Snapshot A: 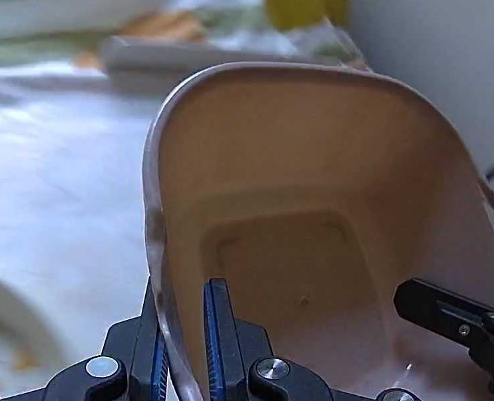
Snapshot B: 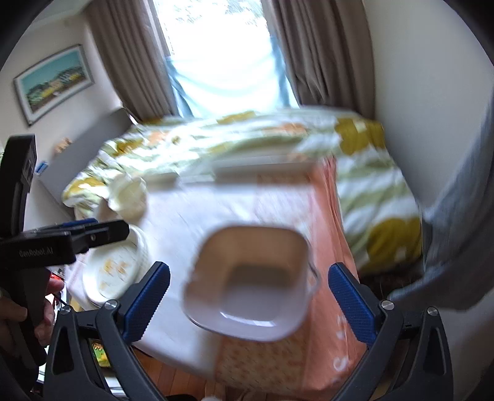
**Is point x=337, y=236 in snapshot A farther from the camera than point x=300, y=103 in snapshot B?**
No.

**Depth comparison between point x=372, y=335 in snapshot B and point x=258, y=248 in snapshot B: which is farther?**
Point x=258, y=248 in snapshot B.

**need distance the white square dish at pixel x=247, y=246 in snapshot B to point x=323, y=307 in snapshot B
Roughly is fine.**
Roughly 14 cm.

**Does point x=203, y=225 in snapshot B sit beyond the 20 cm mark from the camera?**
Yes.

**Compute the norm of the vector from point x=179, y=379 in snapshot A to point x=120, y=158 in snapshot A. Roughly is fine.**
Roughly 25 cm.

